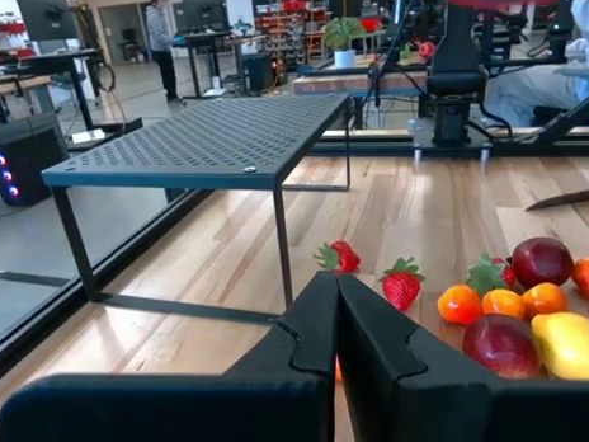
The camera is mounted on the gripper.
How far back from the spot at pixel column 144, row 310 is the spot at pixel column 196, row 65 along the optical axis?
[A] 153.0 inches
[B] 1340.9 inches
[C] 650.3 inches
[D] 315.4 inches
A
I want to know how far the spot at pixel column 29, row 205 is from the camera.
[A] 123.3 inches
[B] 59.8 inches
A
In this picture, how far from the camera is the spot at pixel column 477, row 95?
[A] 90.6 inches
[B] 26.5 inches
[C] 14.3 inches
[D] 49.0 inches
B
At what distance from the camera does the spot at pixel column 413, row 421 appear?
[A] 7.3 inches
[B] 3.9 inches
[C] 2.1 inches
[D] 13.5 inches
C
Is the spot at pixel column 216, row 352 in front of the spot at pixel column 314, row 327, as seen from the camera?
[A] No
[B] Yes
A
